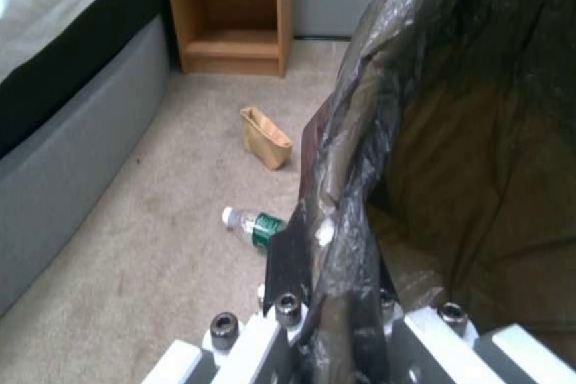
Prompt: will need to grip the tan carton seen at (266,136), how wide is it
Roughly is fine.
Response: 9 cm

Prompt: How far from the camera would you say the tan carton seen at (266,136) is? Roughly is fine.
Response: 85 cm

Prompt: What size is the tan carton seen at (266,136) along its longest edge? Roughly is fine.
Response: 17 cm

